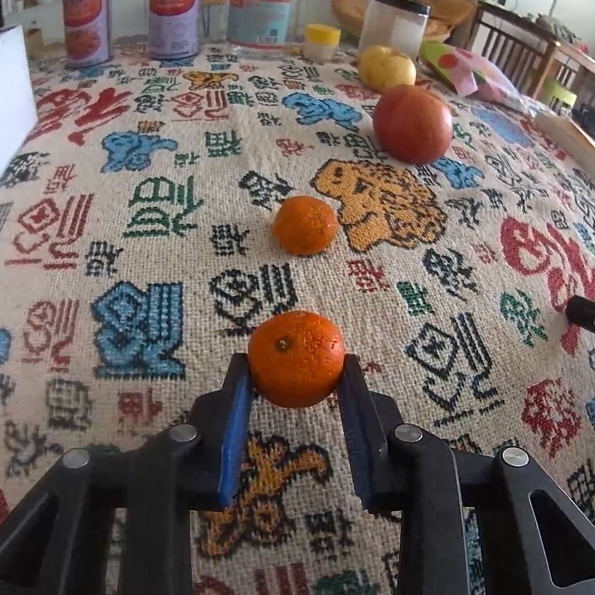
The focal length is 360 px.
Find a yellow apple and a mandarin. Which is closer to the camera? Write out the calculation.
Yellow apple: pixel (385, 67), depth ≈ 34.0 cm
Mandarin: pixel (295, 351), depth ≈ 10.5 cm
Depths: 10.5 < 34.0
Closer: mandarin
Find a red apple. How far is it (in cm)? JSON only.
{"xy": [411, 120], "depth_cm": 24.1}
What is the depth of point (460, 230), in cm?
22.5
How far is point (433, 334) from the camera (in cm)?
16.8
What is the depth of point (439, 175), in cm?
27.0
